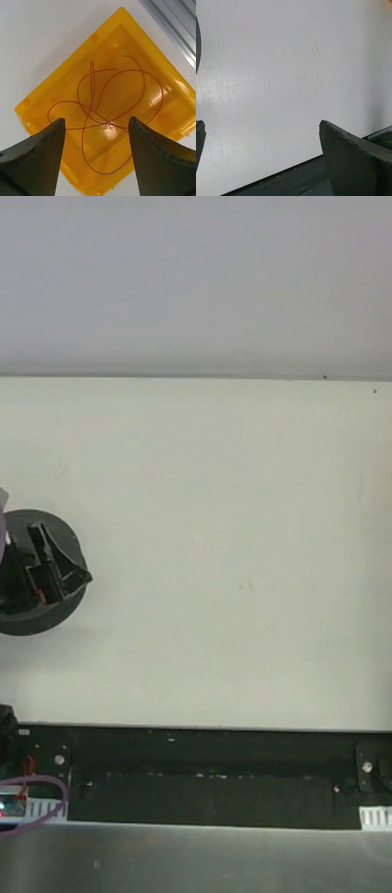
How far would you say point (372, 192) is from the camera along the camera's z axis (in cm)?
8.1

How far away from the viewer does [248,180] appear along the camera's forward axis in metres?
0.334

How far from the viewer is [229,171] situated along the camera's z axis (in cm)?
30.9

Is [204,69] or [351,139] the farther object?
[204,69]

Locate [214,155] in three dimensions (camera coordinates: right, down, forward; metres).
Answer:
(-0.123, 0.090, 0.291)

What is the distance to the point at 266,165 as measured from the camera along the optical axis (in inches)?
14.10

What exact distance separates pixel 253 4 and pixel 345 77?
0.283 metres

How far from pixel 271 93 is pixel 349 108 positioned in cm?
24.6

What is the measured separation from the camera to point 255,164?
342 millimetres

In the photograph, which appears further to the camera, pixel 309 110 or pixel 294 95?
pixel 309 110

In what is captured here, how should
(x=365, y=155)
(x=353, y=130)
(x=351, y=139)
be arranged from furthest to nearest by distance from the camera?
(x=353, y=130), (x=351, y=139), (x=365, y=155)

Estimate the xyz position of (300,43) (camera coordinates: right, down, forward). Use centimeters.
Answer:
(1.2, -10.9, 39.9)

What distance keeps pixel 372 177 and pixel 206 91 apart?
10.11 inches

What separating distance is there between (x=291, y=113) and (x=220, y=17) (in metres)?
0.213

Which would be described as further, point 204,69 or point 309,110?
point 309,110

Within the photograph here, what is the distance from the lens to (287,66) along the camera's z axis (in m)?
0.380

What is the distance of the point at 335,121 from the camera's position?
487 millimetres

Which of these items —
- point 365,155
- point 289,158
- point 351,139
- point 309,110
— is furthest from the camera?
point 309,110

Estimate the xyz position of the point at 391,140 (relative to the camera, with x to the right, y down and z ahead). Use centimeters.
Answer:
(31.5, 13.8, 69.2)

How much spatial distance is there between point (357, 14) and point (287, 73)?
27.7cm

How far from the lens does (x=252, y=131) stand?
13.17 inches

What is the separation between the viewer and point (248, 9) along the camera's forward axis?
318mm

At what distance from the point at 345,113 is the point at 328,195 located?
203 millimetres
